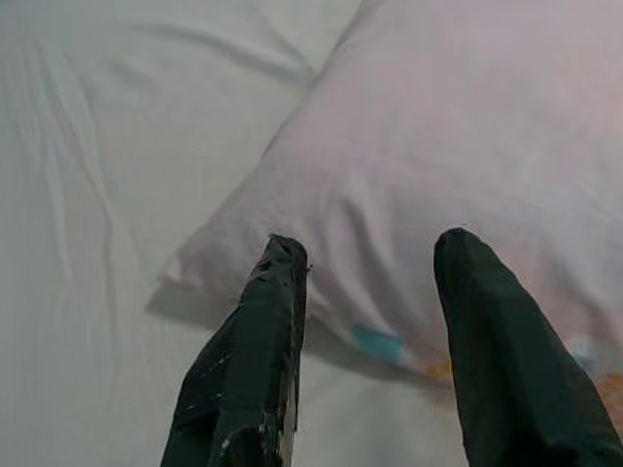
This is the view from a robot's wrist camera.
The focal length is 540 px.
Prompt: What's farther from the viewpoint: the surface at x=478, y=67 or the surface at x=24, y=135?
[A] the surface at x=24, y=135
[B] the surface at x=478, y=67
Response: [A] the surface at x=24, y=135

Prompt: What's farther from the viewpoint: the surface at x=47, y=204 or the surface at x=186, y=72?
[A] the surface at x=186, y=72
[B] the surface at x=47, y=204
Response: [A] the surface at x=186, y=72

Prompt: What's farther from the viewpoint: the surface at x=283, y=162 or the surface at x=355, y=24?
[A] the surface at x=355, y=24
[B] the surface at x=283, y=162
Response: [A] the surface at x=355, y=24

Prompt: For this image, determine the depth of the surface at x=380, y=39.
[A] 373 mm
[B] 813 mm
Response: [A] 373 mm

